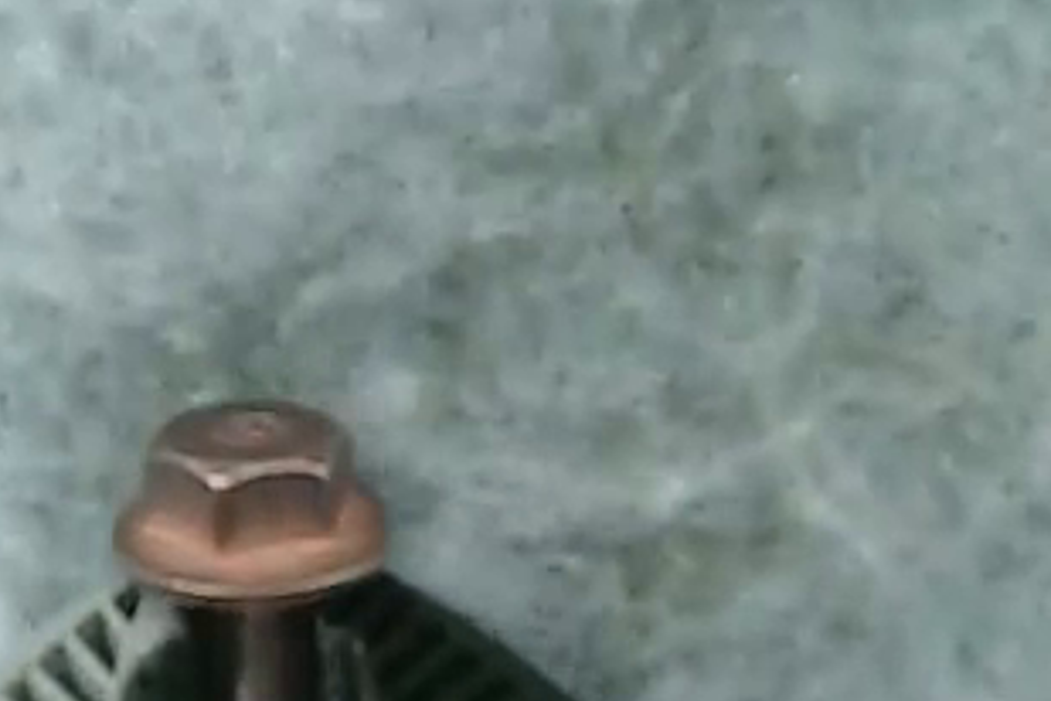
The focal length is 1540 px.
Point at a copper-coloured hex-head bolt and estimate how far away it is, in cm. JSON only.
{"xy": [253, 508], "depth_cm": 11.5}
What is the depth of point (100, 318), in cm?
12.7
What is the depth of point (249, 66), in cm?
12.4
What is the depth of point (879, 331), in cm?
13.4
